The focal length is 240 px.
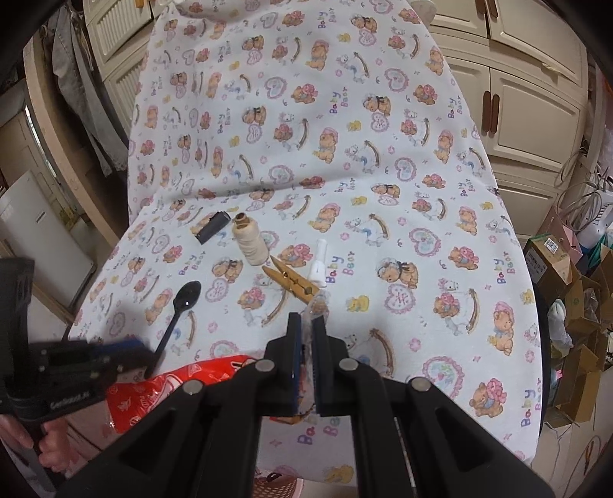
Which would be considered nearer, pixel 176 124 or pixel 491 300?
pixel 491 300

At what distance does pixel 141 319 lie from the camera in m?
0.208

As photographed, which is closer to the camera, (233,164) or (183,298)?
(183,298)

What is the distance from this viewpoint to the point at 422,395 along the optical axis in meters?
0.061

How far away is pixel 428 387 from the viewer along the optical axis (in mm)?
65

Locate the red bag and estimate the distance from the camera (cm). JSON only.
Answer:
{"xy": [153, 387], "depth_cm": 13.6}

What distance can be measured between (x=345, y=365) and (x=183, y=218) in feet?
1.071

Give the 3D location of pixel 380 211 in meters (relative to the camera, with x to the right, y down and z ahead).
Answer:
(0.084, -0.052, 0.246)

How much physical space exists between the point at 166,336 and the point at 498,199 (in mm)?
414

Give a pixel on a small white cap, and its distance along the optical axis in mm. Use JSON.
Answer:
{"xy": [318, 264], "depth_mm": 210}

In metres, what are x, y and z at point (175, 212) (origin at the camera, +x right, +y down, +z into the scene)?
(-0.213, -0.077, 0.341)

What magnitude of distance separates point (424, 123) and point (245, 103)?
24.5cm

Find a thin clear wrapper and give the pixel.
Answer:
[316, 307]

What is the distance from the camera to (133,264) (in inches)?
10.78

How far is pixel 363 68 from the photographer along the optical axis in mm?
222

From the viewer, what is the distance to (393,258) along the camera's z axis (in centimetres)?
20.3

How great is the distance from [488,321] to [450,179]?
0.665 feet

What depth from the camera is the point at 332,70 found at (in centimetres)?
22.3

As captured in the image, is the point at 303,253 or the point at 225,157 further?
the point at 225,157

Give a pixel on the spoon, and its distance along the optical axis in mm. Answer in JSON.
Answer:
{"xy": [180, 310], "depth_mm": 205}

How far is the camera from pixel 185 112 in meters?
0.315

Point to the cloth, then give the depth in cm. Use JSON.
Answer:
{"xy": [422, 192], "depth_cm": 25.7}

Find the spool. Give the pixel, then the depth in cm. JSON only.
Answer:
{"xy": [249, 245], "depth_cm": 20.7}
